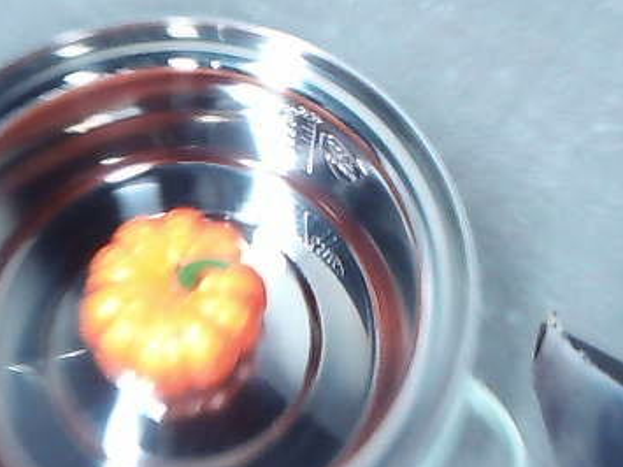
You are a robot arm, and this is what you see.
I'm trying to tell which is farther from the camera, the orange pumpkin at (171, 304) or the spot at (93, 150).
The spot at (93, 150) is further.
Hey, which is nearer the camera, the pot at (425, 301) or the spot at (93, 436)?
That would be the pot at (425, 301).
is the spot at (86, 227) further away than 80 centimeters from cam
no
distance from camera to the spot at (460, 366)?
About 29.2 centimeters from the camera.
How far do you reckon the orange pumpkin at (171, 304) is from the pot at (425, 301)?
Straight line: 10.2 centimeters.
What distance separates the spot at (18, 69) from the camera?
Depth: 34.1 centimeters.
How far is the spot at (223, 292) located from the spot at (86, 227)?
approx 11.3 centimeters
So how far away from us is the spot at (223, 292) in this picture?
Maybe 32.8 centimeters.
